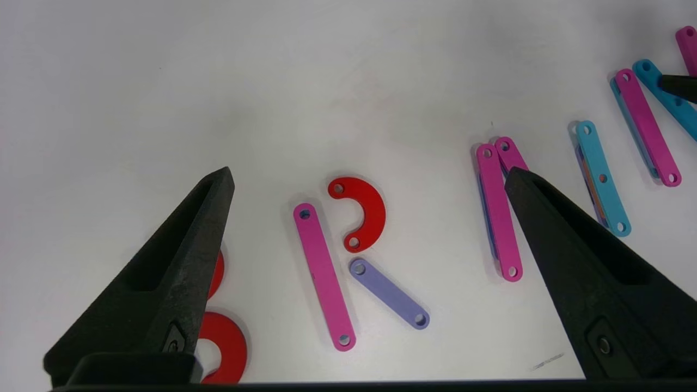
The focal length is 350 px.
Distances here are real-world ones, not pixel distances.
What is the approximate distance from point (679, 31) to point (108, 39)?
58.1cm

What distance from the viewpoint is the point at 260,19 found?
332mm

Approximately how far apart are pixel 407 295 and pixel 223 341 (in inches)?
6.44

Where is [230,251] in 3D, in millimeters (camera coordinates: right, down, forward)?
(-99, 51, 304)

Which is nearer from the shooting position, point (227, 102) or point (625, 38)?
point (227, 102)

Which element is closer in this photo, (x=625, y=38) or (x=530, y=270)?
(x=530, y=270)

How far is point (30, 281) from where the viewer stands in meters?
0.285

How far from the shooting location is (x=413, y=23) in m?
0.349

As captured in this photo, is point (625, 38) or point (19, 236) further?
point (625, 38)

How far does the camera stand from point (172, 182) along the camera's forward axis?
1.002 ft

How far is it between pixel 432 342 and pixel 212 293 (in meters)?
0.198

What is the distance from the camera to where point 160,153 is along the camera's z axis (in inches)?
12.10

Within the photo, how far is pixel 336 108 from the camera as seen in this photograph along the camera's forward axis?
330 millimetres

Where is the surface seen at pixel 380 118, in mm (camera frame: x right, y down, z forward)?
(34, -70, 334)

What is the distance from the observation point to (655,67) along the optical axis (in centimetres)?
36.8

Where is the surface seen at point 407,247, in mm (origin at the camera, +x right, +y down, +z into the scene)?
(57, 50, 324)

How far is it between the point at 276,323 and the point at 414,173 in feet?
0.603

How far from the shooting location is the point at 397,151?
33.2cm

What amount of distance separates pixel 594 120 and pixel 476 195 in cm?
15.5

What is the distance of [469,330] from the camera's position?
0.322 m

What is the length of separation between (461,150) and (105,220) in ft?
1.070
